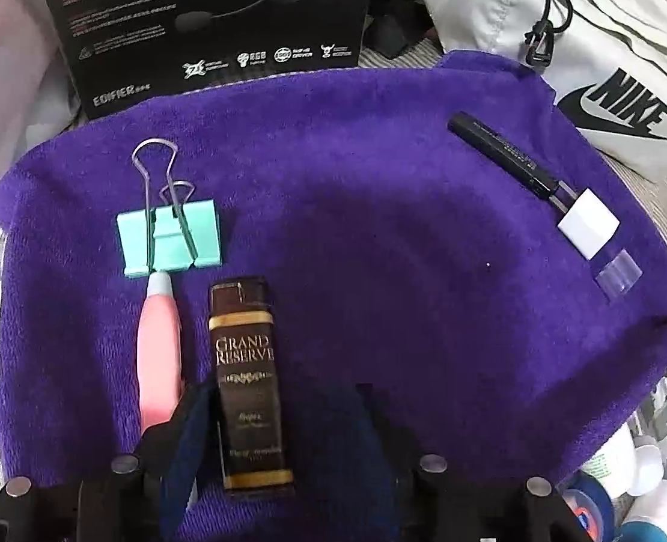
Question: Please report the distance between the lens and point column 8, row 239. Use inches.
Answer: Around 4.2 inches

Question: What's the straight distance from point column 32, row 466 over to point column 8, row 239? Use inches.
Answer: Around 3.7 inches

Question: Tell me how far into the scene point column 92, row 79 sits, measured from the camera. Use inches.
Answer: Around 6.9 inches

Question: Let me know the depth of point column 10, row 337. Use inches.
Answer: Around 3.4 inches

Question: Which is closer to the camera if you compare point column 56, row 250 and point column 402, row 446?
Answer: Point column 402, row 446

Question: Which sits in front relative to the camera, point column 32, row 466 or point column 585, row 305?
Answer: Point column 32, row 466

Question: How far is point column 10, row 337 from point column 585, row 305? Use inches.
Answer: Around 10.1 inches

